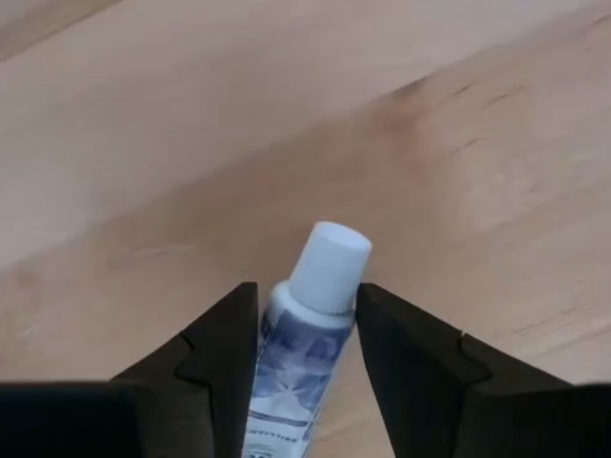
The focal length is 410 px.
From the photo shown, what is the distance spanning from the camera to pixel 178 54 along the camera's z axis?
3.97 inches

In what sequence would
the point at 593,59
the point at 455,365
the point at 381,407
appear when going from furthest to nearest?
the point at 593,59 → the point at 381,407 → the point at 455,365

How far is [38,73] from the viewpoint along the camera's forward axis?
9.8 cm

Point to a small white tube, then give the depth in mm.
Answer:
[301,337], 103 mm

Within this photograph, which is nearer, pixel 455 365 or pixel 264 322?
pixel 455 365

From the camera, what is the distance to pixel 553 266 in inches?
5.16

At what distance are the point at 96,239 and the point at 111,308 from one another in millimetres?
22

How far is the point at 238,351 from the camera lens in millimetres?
78

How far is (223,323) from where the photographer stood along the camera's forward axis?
7.9cm

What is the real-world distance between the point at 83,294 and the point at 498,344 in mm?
131

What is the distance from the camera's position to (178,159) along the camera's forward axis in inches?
4.27

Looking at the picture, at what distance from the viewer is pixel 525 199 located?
0.405ft

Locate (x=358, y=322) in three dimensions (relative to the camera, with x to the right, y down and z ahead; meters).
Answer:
(0.013, 0.024, 0.105)

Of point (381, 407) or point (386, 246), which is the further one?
point (386, 246)

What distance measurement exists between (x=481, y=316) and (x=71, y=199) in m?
0.127

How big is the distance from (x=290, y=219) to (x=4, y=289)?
3.41 inches

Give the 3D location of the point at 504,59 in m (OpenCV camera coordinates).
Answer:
(0.051, -0.044, 0.111)

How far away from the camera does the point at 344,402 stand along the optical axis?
13.8 cm
